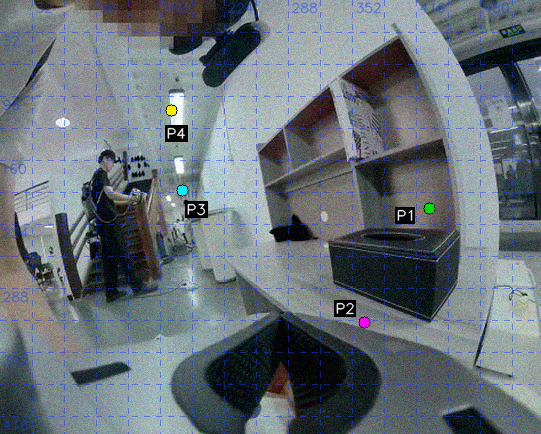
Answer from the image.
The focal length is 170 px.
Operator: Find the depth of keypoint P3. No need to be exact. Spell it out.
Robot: four hundred sixty-eight centimetres
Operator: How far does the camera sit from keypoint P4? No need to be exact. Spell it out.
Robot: two hundred seventeen centimetres
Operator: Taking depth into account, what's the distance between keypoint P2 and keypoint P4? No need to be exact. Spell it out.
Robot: three hundred six centimetres
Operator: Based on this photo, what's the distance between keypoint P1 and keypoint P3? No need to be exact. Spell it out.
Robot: five hundred twenty-seven centimetres
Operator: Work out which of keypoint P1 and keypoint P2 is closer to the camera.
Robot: keypoint P2
